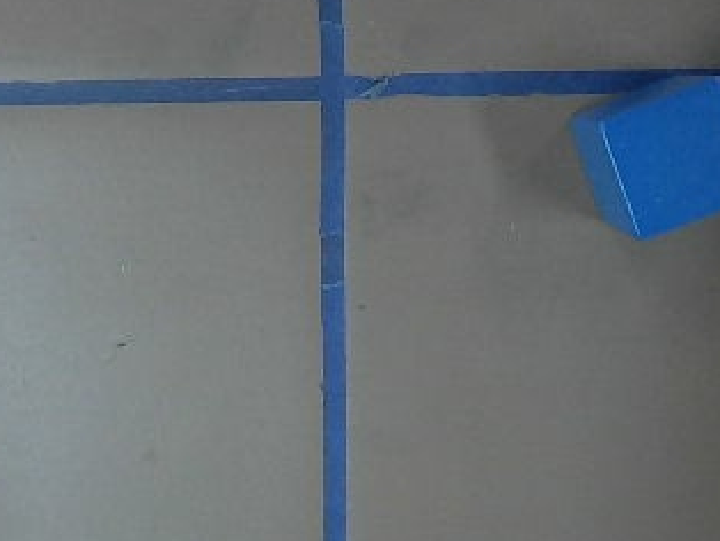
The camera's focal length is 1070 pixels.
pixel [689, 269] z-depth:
46.4 cm
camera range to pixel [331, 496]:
47.4 cm
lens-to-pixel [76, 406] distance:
46.2 cm
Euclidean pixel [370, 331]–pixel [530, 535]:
12.0 cm
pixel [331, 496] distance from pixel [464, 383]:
7.8 cm
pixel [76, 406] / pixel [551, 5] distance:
26.4 cm
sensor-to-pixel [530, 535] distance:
48.2 cm
